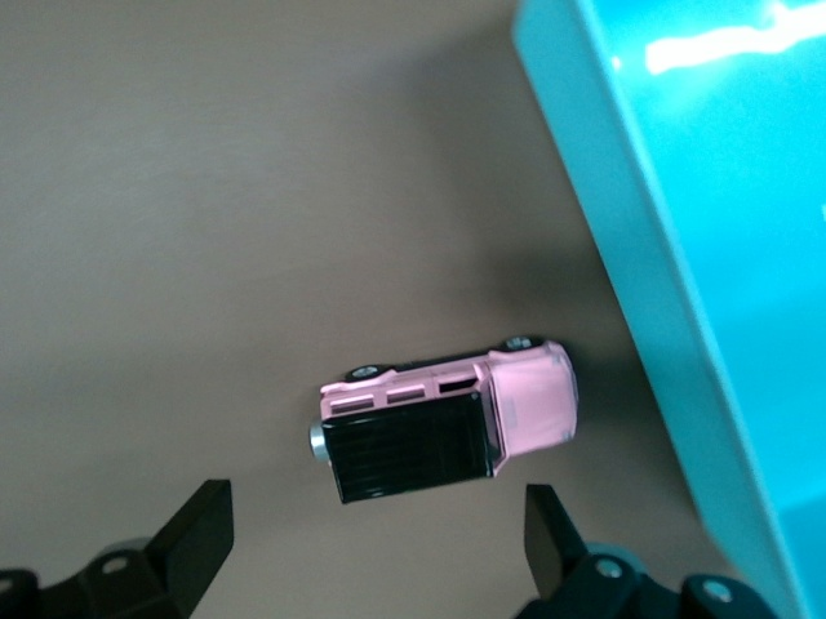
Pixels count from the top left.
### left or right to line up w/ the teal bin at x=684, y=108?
right

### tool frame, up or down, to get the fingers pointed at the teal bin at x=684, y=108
Shift up.

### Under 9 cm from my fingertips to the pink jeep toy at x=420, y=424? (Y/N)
Y

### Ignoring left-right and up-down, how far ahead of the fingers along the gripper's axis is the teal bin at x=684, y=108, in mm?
Roughly 93 mm ahead of the tips.

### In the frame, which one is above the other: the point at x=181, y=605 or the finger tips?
The finger tips appear above the point at x=181, y=605 in the frame.

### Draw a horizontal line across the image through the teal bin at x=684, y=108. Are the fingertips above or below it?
In the image, the fingertips are below the teal bin at x=684, y=108.

